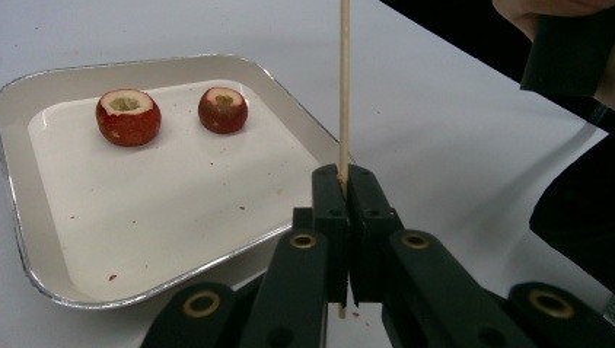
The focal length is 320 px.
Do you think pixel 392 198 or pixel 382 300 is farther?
pixel 392 198

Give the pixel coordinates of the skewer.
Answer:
[344,86]

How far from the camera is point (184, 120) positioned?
19.7 centimetres

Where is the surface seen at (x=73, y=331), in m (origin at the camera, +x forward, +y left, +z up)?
(0.111, 0.083, -0.056)

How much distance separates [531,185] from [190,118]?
9.93 inches

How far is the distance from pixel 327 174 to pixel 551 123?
346mm

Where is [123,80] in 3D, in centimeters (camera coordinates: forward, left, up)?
(19.8, 11.6, 5.9)

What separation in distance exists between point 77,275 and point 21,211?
0.032 metres

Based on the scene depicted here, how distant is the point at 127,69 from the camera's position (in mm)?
197

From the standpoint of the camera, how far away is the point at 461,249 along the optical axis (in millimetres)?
180

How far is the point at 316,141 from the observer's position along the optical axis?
19.9cm

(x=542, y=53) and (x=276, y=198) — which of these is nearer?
(x=542, y=53)

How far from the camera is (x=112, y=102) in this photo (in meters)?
0.164

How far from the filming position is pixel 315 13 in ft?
1.279

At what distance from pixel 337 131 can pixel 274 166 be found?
65 mm

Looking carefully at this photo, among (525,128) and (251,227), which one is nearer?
(251,227)

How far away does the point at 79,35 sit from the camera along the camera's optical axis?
238mm

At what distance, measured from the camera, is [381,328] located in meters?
0.138

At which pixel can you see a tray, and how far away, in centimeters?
(44, 290), 10.1 centimeters
